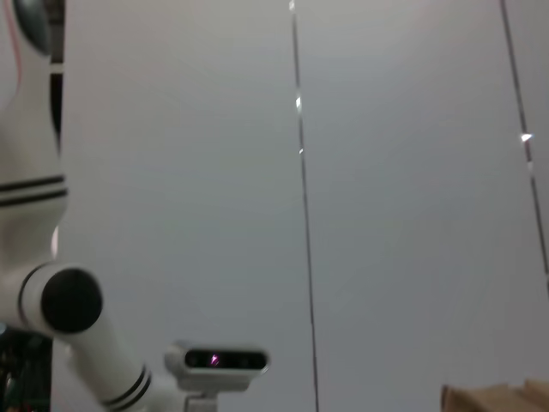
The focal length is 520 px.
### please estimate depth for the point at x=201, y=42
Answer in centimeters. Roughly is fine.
91 cm

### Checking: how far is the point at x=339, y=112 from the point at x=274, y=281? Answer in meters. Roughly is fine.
0.31 m

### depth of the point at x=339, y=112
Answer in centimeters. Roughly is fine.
90 cm

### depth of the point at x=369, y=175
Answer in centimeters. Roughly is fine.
89 cm

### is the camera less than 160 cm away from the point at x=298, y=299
yep

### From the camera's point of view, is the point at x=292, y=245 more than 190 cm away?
nope

